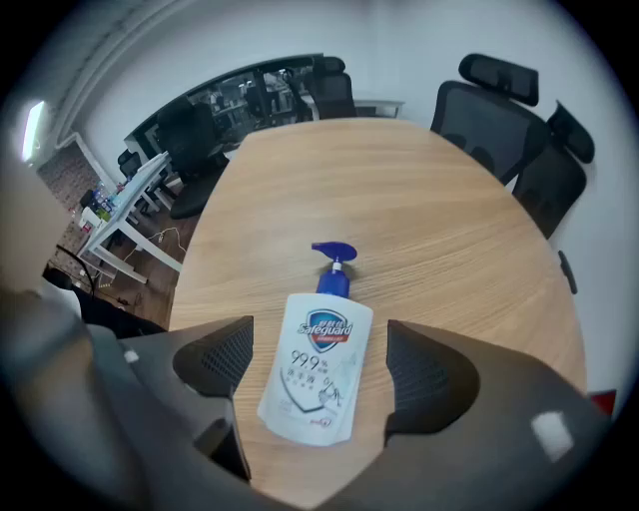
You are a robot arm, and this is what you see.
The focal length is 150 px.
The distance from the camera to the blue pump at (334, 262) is 5 in.
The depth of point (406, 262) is 6 in.
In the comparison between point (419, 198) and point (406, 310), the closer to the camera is point (406, 310).
